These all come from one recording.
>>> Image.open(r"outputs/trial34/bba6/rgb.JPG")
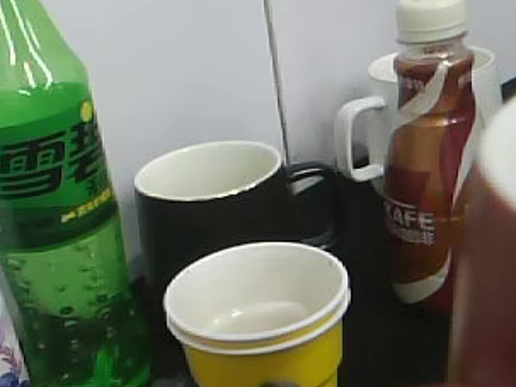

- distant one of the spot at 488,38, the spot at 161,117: spot at 488,38
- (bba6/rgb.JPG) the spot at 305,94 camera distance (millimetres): 611
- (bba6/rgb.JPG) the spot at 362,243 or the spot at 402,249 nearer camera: spot at 402,249
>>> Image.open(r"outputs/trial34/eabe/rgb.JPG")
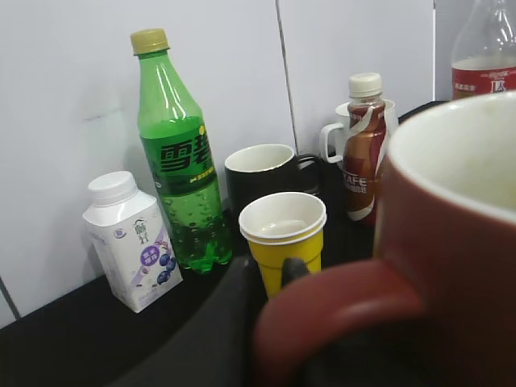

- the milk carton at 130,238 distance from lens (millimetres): 351
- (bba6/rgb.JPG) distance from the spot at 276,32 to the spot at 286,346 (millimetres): 322
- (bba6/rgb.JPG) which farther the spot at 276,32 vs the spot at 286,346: spot at 276,32
